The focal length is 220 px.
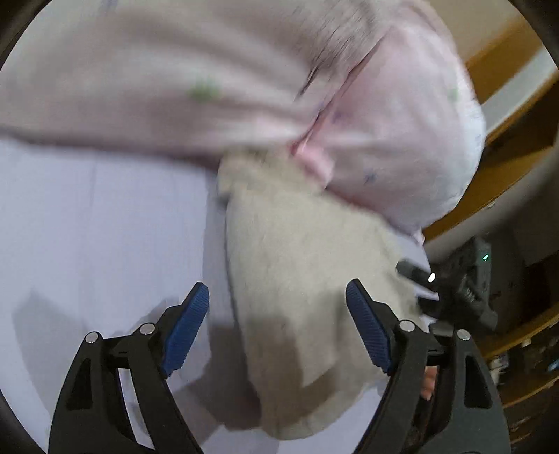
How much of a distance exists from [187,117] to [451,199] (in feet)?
1.650

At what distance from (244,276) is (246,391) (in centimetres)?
8.0

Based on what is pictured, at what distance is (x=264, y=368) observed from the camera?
103 millimetres

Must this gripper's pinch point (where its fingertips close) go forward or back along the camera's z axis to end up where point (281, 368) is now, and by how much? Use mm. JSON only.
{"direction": "back", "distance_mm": 30}

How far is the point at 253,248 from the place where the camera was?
142 mm

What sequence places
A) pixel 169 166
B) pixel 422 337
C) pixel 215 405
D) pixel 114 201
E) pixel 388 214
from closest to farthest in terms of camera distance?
1. pixel 422 337
2. pixel 215 405
3. pixel 114 201
4. pixel 169 166
5. pixel 388 214

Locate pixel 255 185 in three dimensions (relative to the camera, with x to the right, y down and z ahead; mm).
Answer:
(-18, -38, 180)

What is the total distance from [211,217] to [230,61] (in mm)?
123

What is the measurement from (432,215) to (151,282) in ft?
1.698

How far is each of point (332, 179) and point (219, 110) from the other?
0.184 metres

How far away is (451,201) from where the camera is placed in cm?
36.1

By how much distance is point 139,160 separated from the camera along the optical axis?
14.4 centimetres

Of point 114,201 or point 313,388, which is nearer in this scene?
point 313,388

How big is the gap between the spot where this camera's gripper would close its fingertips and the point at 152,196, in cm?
11.2

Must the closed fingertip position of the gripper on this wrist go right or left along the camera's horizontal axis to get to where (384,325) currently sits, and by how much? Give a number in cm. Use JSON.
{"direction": "right", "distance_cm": 4.4}

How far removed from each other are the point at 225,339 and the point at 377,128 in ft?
0.905

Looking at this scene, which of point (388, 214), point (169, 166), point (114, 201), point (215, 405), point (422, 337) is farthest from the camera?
point (388, 214)

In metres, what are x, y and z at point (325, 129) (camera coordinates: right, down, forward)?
(0.060, -0.126, 0.247)

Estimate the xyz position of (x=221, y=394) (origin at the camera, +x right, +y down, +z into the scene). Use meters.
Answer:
(-0.035, 0.102, 0.102)

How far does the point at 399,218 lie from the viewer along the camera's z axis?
39.0 centimetres

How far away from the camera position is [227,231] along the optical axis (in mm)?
158

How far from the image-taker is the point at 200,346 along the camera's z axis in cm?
11.3

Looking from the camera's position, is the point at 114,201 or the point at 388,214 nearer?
the point at 114,201

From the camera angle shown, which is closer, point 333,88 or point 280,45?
point 280,45

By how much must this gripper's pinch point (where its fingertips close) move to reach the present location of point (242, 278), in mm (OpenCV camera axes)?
(-22, -3, 4)

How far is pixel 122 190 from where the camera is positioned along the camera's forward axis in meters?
0.126

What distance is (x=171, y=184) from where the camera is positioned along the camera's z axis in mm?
157
